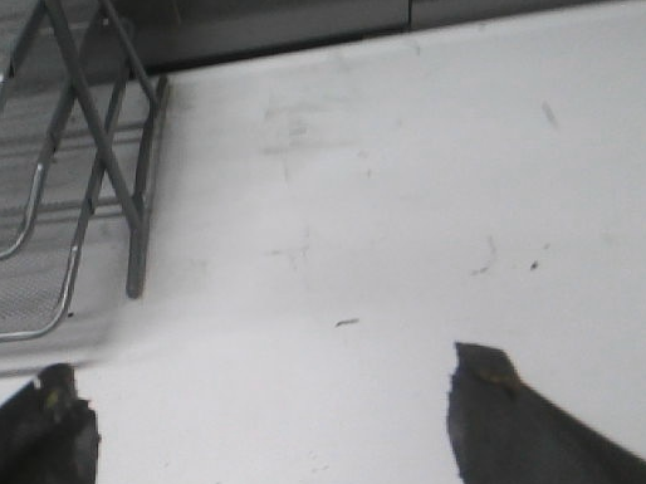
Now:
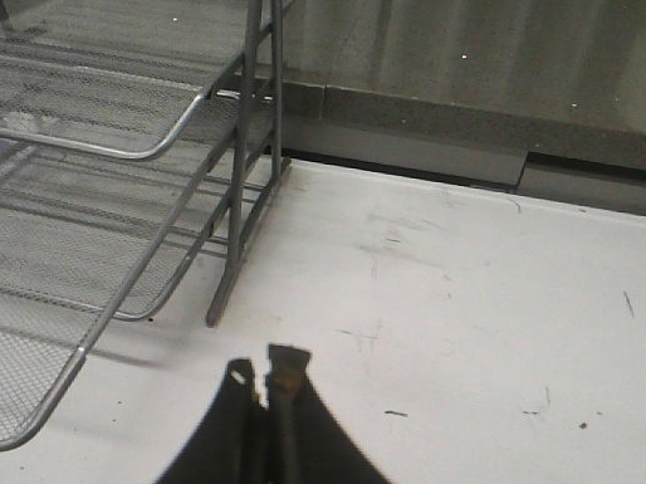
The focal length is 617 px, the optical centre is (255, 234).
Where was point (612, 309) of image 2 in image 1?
[534, 128]
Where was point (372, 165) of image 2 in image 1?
[255, 53]
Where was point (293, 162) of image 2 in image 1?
[171, 79]
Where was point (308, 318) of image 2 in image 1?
[234, 251]
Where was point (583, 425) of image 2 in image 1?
[534, 264]
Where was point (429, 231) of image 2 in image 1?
[332, 108]
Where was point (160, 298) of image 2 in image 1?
[62, 301]
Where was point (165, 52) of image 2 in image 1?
out of view
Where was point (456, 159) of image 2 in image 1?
[338, 16]
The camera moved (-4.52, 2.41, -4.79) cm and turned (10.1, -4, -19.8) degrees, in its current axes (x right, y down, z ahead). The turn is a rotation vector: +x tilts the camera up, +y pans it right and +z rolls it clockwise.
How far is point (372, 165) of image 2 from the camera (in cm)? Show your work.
Match in image 1: (255, 53)
Lens distortion: small
Without the rotation = (255, 53) rotated by (-10.1, 4, 19.8) degrees = (338, 181)
Shift in x = 338 - 372 = -34 px
Pixels from centre = 338 - 255 = 83 px
Depth = (focal length * move right - pixels from centre * move ahead) / shift = (617 * (-4.52) - 83 * (-4.79)) / (-34) = (-2788.84 - (-397.57)) / (-34) = -2391.27 / (-34) = 70.3 cm
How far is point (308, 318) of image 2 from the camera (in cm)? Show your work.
Match in image 1: (234, 251)
Lens distortion: small
Without the rotation = (234, 251) rotated by (-10.1, 4, 19.8) degrees = (253, 358)
Shift in x = 253 - 308 = -55 px
Pixels from centre = 253 - 255 = -2 px
Depth = (focal length * move right - pixels from centre * move ahead) / shift = (617 * (-4.52) - (-2) * (-4.79)) / (-55) = (-2788.84 - 9.58) / (-55) = -2798.42 / (-55) = 50.9 cm
